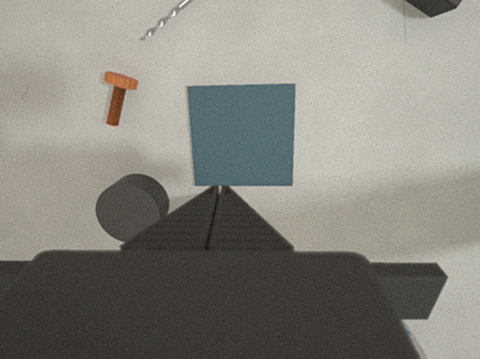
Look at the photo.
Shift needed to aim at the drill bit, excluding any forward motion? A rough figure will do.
Left 1 in and up 3 in.

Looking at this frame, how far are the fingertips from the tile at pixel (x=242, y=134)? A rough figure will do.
4 in.

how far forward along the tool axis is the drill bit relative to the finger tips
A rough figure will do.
5 in.

